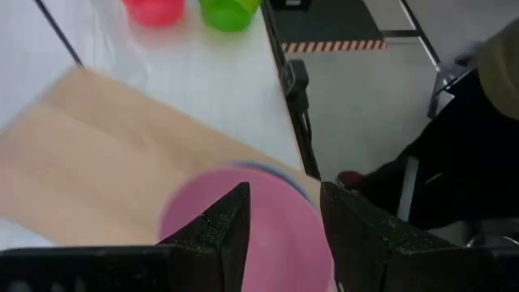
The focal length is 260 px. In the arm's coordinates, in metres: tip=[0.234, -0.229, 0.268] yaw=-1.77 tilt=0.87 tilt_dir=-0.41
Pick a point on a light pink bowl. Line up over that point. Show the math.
Light pink bowl: pixel (289, 264)
Spot straight below the gripper: (224, 254)
Error right in the picture ≈ 0.052 m
Error up in the picture ≈ -0.015 m
Picture right, in the arm's axes = (cos(yaw), sin(yaw)) = (cos(-1.77), sin(-1.77)) = (-0.198, -0.980)
Picture up, in the arm's axes = (-sin(yaw), cos(yaw)) = (0.980, -0.198)
Move = error right · picture right + error up · picture up = 0.052 · (-0.198, -0.980) + (-0.015) · (0.980, -0.198) = (-0.025, -0.048) m
Goal = tip + move = (0.234, -0.229) + (-0.025, -0.048) = (0.209, -0.277) m
Length of the move = √((-0.025)² + (-0.048)²) = 0.054 m
Lined up before the move (within 0.02 m)? 0.054 ≥ 0.02, so no
